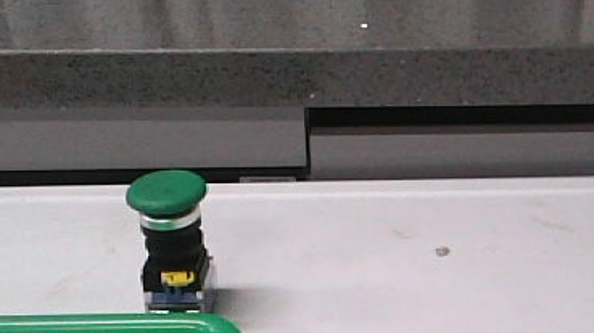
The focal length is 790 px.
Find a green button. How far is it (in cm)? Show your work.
Position in the image: (171, 192)
Opposite edges: (127, 193), (205, 193)
Apparent span = 205 − 127 = 78 px
True span ≈ 3.6 cm
Depth = focal length × true span / apparent span = 790 × 3.6 / 78 = 36.5 cm
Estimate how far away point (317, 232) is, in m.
0.499
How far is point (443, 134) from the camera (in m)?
0.550
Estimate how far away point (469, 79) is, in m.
0.513
